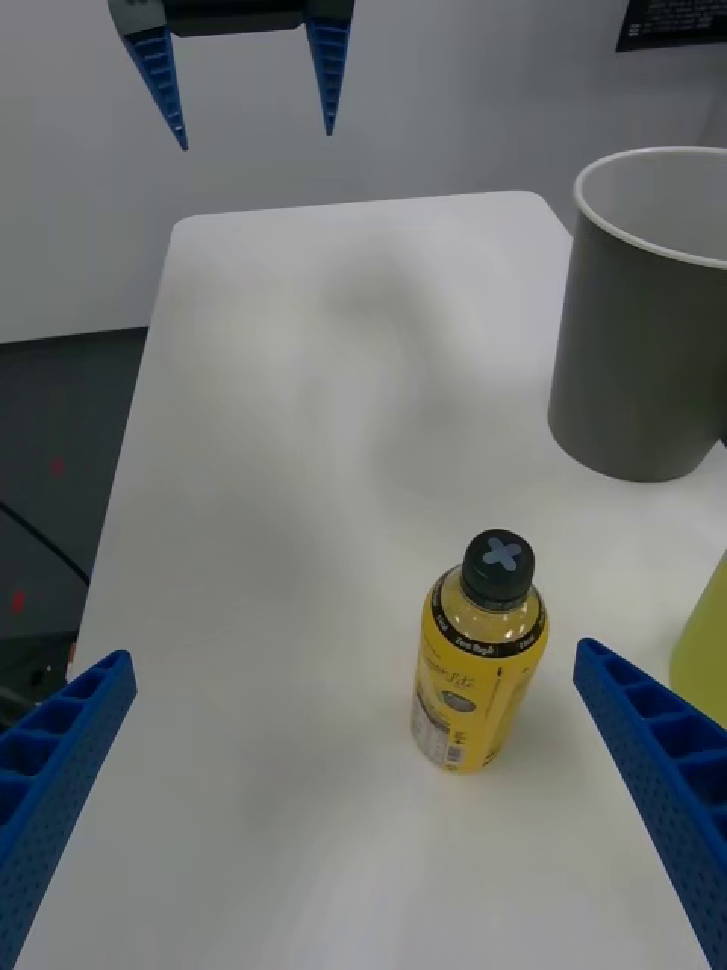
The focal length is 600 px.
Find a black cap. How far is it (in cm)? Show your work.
Location: (492, 567)
Endpoints: (498, 529), (498, 608)
Size in pixels = 608 − 529 = 79 px
Physical size ≈ 3.5 cm
Distance from the camera = focal length × physical size ÷ size in pixels = 600 × 3.5 ÷ 79 = 26.6 cm
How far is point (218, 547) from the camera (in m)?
0.519
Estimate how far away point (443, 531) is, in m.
0.532
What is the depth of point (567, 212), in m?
2.000
